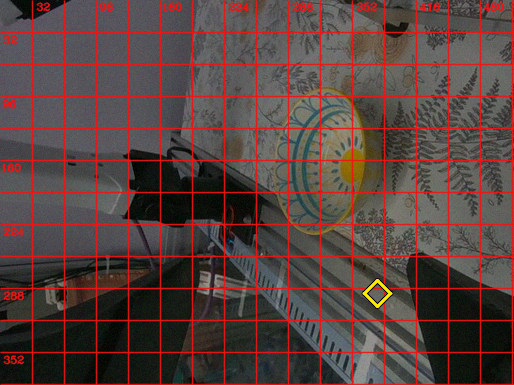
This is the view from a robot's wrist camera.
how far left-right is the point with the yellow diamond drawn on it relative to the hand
right by 6.5 cm
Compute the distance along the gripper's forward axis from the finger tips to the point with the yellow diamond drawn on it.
7.3 cm
